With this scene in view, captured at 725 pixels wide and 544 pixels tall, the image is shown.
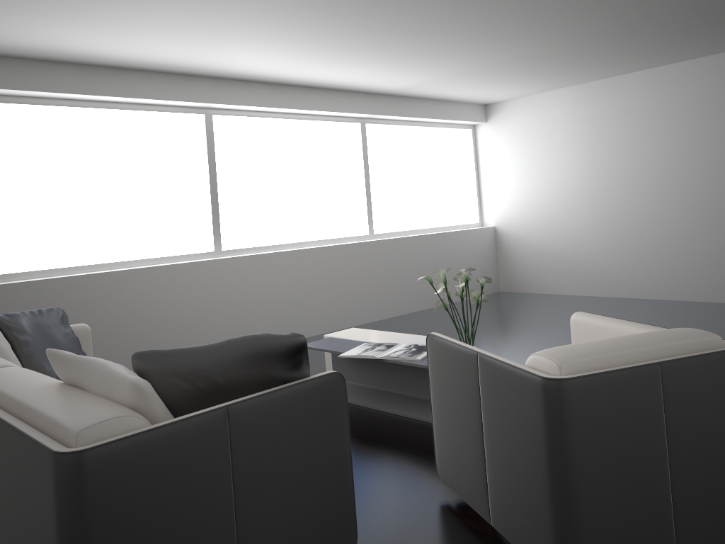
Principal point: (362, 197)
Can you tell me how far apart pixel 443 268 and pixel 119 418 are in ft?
20.2

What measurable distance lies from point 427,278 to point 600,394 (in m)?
2.03

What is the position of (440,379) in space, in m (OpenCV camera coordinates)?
(0.31, 0.73, 2.49)

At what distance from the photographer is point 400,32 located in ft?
15.3

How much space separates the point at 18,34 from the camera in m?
4.04

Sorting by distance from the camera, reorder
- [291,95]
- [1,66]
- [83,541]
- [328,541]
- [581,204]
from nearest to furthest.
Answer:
[83,541], [328,541], [1,66], [291,95], [581,204]

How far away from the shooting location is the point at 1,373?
7.27 ft

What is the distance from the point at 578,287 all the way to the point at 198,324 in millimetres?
4508

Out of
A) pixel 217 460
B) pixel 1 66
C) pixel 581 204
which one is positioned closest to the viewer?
pixel 217 460

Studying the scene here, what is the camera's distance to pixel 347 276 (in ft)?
21.5

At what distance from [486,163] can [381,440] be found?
18.5 feet

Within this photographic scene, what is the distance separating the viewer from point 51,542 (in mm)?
1518

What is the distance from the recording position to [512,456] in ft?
6.54

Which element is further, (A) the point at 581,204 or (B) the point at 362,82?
(A) the point at 581,204

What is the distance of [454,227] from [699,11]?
4051 mm

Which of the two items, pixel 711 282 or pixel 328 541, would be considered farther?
pixel 711 282

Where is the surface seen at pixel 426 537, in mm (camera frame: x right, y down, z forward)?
(229, 1219, 2231)

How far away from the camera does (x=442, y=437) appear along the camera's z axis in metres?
2.51

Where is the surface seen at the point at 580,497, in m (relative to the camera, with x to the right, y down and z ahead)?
(0.62, 0.85, 1.77)

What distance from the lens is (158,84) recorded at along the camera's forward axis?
5.29 meters

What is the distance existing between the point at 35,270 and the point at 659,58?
6000 millimetres

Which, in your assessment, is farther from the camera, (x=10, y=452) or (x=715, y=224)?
(x=715, y=224)

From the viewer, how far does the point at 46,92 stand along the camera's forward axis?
15.4ft
